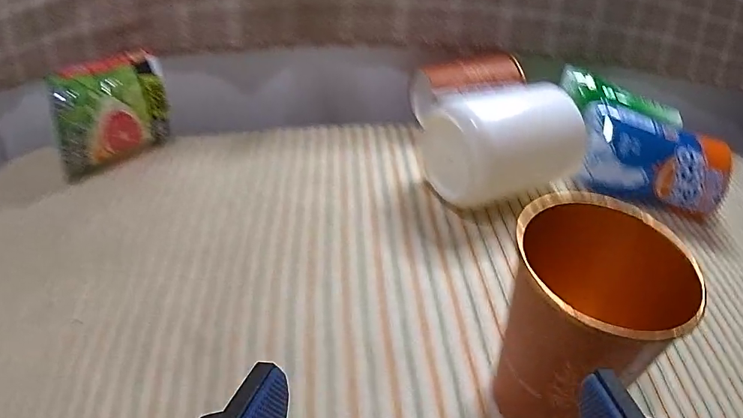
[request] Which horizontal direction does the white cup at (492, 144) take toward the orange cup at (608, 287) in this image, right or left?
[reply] right
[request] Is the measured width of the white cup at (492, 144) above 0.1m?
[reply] Nope.
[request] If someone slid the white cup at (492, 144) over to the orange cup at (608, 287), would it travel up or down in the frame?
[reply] down
